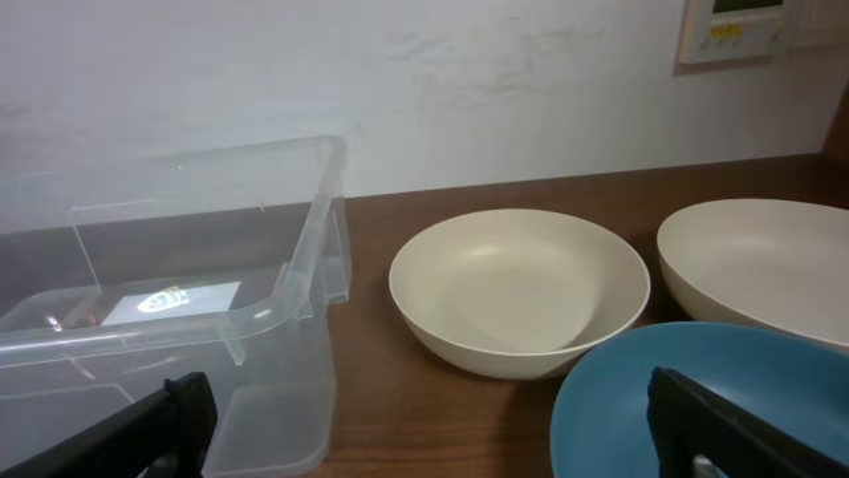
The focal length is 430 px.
Distance from the claw tips to the container seen at x=175, y=256 is estimated at 45 cm.
From the fingertips, the distance to the blue bowl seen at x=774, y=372 comes to 27 cm.
